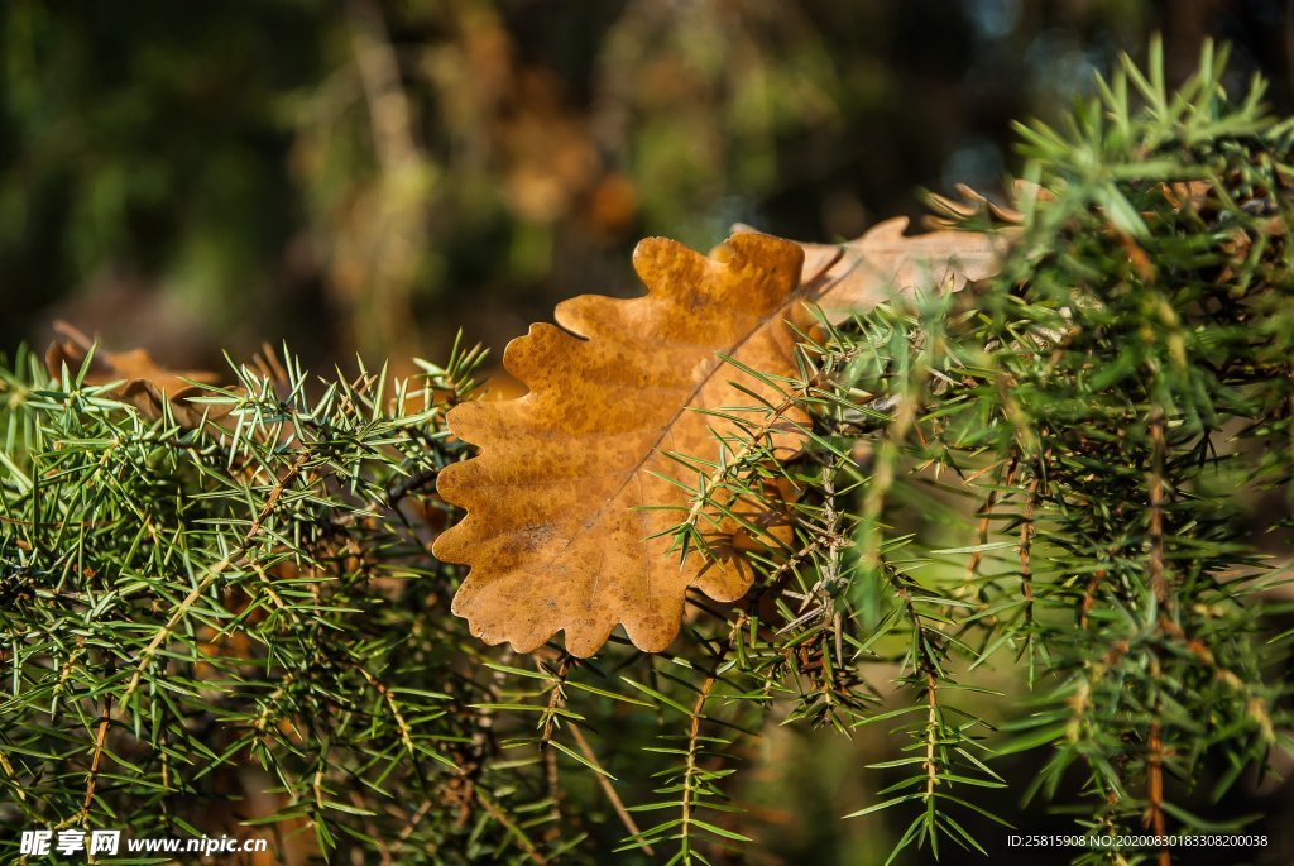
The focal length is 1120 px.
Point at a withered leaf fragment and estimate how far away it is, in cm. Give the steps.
Pixel: (628, 424)
Edge pixels: (461, 613), (900, 221)
Span in the image = √((900 - 461)² + (613 - 221)²) = 589 px
Physical span ≈ 10.0 cm
Depth = focal length · physical span / span in the image = 1120 · 10.0 / 589 = 19.0 cm
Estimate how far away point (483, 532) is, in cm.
18.2
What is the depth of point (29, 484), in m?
0.19
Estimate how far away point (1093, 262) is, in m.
0.15
